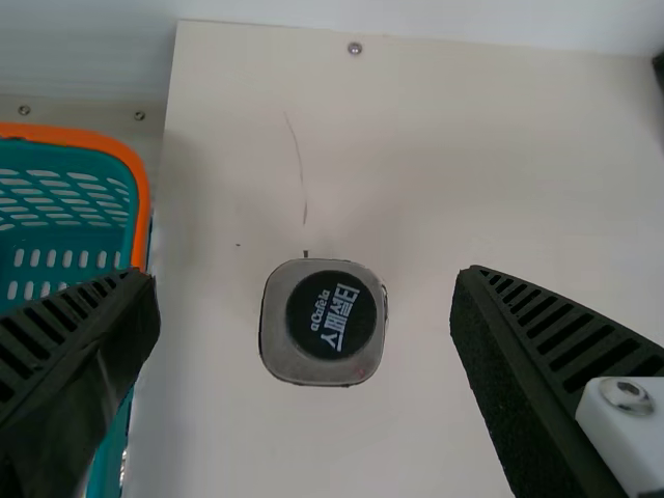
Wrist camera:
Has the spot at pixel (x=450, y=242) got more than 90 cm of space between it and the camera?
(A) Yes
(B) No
(B) No
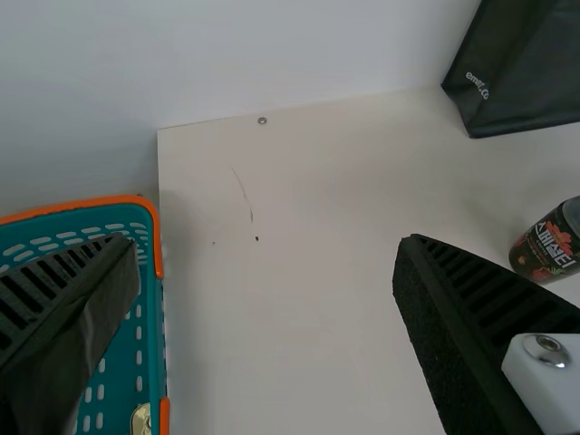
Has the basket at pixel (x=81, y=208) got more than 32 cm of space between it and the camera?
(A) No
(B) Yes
(B) Yes
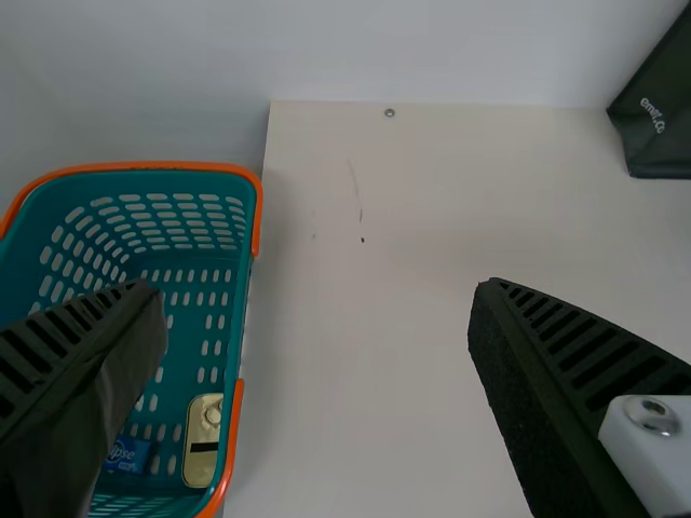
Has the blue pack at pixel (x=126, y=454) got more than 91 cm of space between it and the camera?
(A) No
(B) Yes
(A) No
